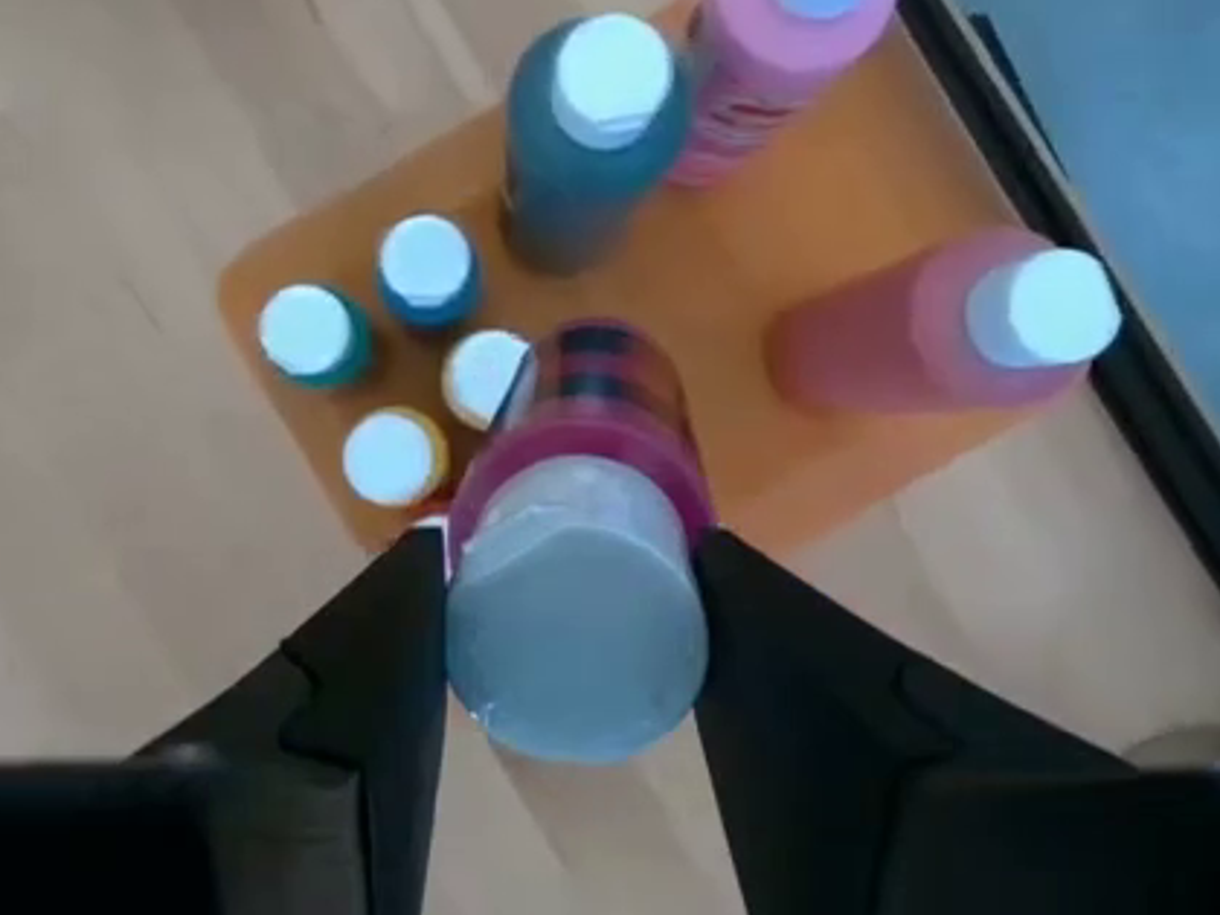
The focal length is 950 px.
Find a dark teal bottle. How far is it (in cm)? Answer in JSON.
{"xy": [599, 97], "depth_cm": 22.6}
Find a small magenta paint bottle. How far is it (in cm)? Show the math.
Pixel: (794, 13)
Edge pixels: (695, 26), (865, 53)
Apparent span = √((865 - 695)² + (53 - 26)²) = 172 px
True span ≈ 4.7 cm
Distance = focal length · true span / apparent span = 950 · 4.7 / 172 = 26.0 cm
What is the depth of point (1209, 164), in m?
1.246
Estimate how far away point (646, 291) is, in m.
0.388
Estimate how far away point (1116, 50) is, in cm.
124.9
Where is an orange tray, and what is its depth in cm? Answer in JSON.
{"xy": [867, 187], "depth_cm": 39.0}
